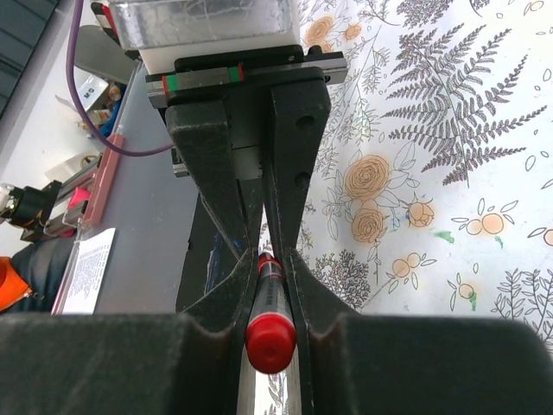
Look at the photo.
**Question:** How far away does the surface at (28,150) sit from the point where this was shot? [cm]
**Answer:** Estimated at 194.9 centimetres.

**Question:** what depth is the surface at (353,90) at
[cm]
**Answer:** The depth is 31.6 centimetres.

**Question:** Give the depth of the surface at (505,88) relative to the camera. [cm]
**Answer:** I'd estimate 22.2 centimetres.

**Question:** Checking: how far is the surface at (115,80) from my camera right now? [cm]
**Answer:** It's 205.8 centimetres away.

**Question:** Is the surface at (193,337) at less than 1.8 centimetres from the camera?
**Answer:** No

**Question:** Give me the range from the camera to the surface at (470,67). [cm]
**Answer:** Around 24.4 centimetres.

